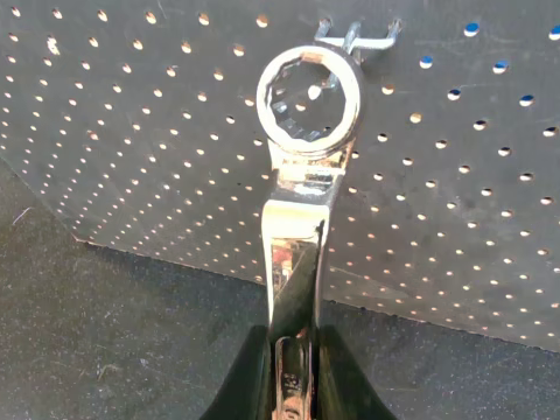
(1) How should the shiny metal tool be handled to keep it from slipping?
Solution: It should be gripped firmly by its handle, as its polished surface may be slippery.
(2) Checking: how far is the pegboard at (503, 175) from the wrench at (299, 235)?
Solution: About 13.2 cm.
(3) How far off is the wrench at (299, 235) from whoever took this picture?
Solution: Depth: 8.1 cm.
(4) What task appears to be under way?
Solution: The gripper appears to be hanging a wrench on a pegboard hook or removing it from one.
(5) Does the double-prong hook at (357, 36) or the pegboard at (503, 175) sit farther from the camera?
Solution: The pegboard is further away.
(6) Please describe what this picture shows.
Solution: A shiny metal wrench with a ring-shaped end is held between dark gripper fingers in front of a perforated board fitted with a metal hook.
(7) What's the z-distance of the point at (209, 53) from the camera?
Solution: Close to 16.9 cm.
